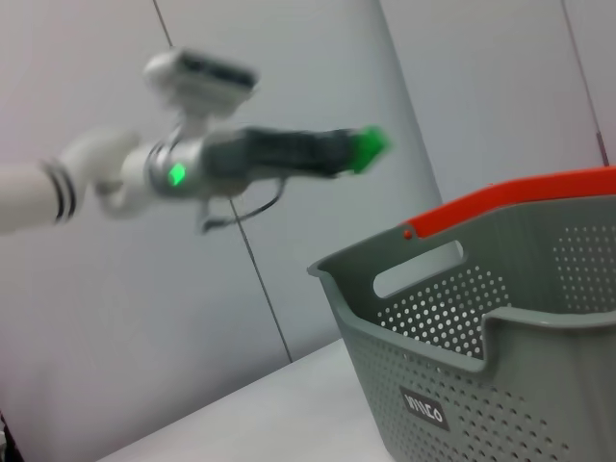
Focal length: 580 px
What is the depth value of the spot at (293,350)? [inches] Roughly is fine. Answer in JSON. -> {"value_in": 37}
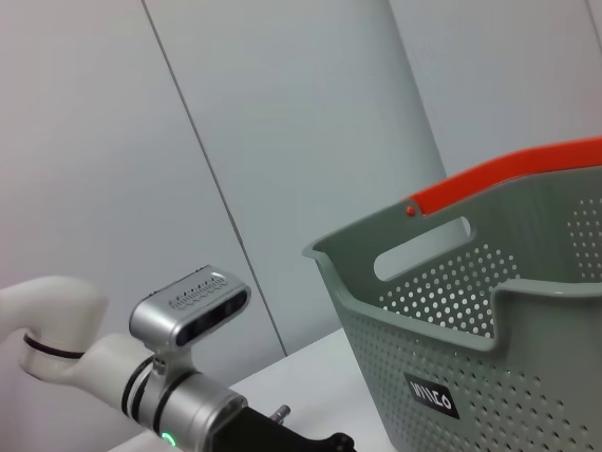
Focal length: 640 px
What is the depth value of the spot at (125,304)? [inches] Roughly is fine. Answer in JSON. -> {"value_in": 34}
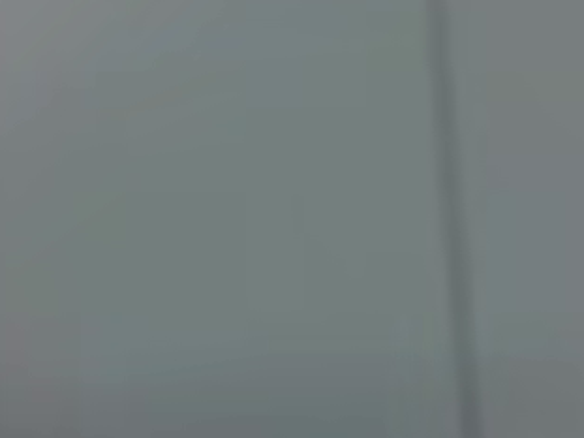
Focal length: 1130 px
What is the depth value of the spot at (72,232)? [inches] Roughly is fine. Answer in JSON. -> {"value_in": 33}
